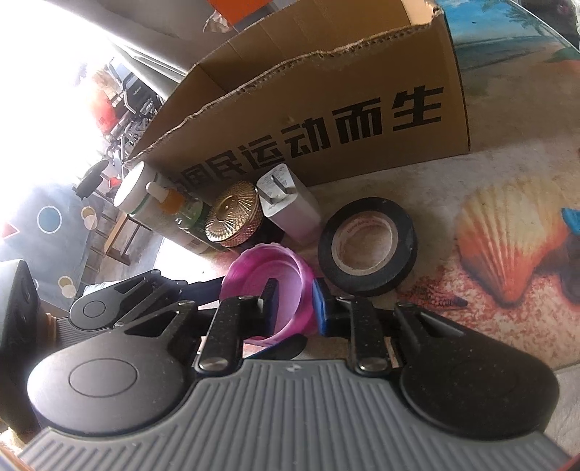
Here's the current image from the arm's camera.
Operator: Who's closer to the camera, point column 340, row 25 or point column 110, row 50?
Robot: point column 340, row 25
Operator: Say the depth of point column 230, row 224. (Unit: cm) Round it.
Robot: approx. 20 centimeters
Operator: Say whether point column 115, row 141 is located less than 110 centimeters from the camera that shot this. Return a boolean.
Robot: false
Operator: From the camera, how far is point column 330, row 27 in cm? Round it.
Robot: approx. 28 centimeters
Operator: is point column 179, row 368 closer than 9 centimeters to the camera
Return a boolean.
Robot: true
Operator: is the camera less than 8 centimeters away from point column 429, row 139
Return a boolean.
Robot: false
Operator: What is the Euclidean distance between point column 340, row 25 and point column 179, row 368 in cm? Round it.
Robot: approx. 37 centimeters
